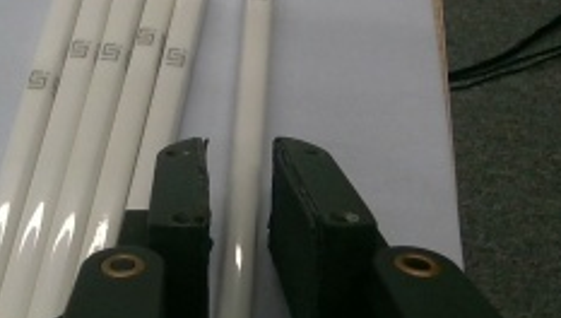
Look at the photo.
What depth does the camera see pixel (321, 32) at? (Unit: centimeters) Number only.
14.1
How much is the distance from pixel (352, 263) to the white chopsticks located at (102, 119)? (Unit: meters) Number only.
0.069
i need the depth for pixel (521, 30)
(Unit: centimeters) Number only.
105.3
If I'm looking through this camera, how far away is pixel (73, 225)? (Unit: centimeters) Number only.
10.4
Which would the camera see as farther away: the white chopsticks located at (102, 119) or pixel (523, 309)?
pixel (523, 309)
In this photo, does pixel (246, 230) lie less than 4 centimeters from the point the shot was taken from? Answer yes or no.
no
